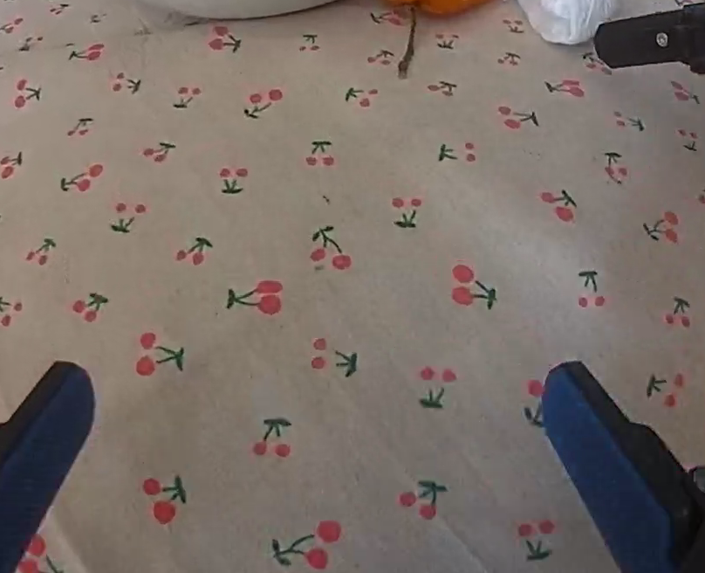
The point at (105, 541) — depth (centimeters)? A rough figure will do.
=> Approx. 12 centimeters.
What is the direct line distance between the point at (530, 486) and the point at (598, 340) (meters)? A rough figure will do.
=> Approx. 0.05 meters.
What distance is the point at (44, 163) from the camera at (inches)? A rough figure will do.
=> Approx. 7 inches.
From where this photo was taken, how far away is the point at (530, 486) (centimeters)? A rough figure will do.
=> Approx. 13 centimeters.
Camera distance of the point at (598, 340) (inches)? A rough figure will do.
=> Approx. 6 inches.
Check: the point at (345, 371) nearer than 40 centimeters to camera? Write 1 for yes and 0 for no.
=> 1
